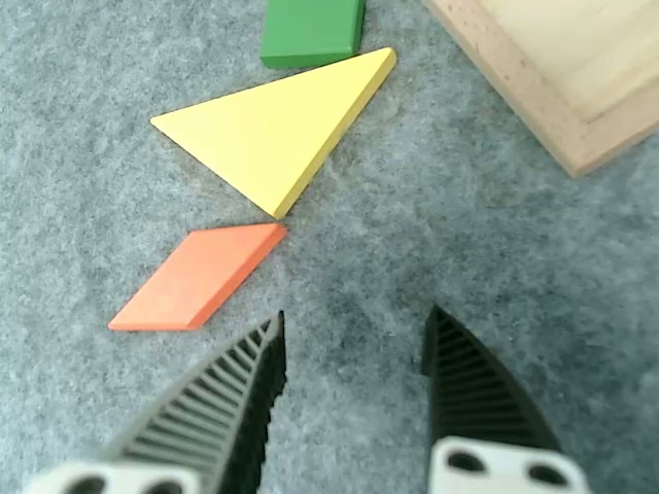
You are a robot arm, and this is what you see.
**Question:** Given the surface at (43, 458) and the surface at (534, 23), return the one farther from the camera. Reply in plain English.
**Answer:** The surface at (43, 458).

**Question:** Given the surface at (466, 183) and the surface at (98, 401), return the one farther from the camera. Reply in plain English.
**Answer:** The surface at (98, 401).

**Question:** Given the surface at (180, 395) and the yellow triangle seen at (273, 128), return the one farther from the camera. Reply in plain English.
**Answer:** The yellow triangle seen at (273, 128).

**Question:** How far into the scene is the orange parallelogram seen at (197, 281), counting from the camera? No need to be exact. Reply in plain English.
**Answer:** It's roughly 16 centimeters from the lens.

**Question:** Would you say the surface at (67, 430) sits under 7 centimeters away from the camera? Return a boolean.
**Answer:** false

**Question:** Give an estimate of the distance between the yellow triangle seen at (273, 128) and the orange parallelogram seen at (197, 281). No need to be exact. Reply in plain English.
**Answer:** About 6 centimeters, straight-line.

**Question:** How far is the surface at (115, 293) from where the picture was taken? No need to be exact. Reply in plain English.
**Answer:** Close to 18 centimeters.

